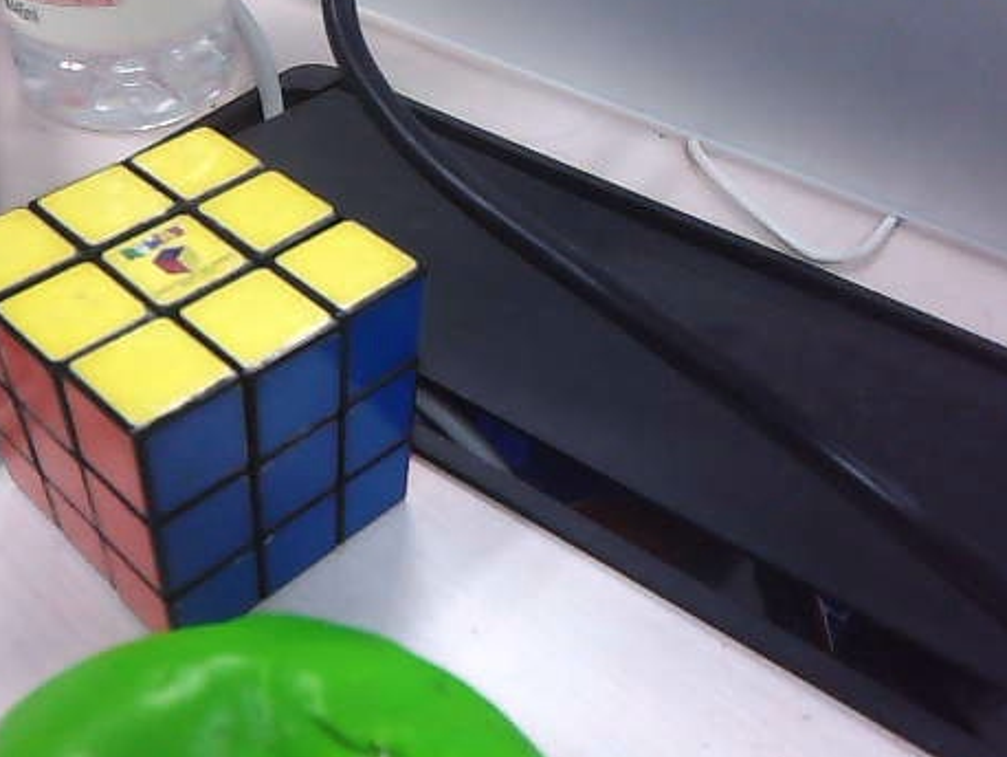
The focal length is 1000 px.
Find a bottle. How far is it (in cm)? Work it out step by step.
Location: (122, 47)
Edges: (14, 47), (236, 47)
Apparent span = 236 - 14 = 222 px
True span ~ 6.2 cm
Depth = focal length * true span / apparent span = 1000 * 6.2 / 222 = 27.9 cm
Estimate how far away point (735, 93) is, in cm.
28.6
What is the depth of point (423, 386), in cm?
21.8
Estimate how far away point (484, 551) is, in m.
0.19
